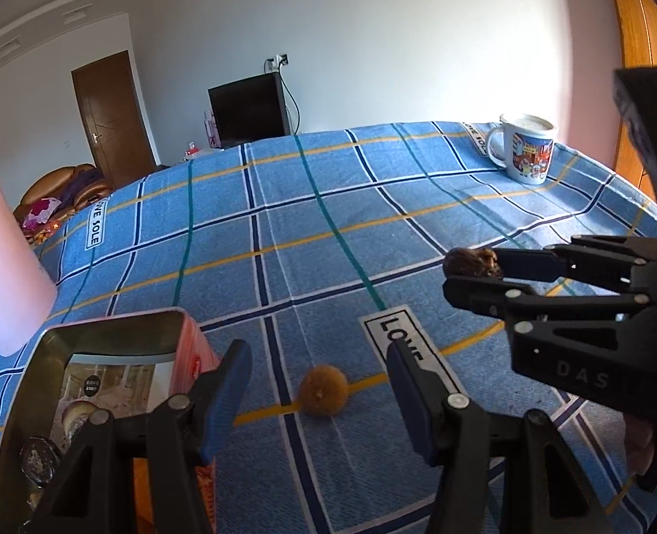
Query: Which of these two is further from the camera: the printed white mug located at 526,149, the small orange-brown fruit located at 323,390?
a. the printed white mug
b. the small orange-brown fruit
Result: a
Query: Along the viewing direction, how far away is the point at 319,444?
a. 17.9cm
b. 12.3cm
Result: b
Query: what is distance of the open pink tin located at 106,327 to the camera
a. 14.8cm
b. 8.8cm
Result: a
Query: distance camera the point at 534,283
a. 18.7cm
b. 32.6cm
Result: a
Query: I'm trying to figure out if the point at 267,356 or the point at 435,126 is closer to the camera. Which?
a. the point at 435,126
b. the point at 267,356
Result: b
Query: Of the point at 388,390 and the point at 175,143, which one is farther from the camera?
a. the point at 175,143
b. the point at 388,390
Result: a
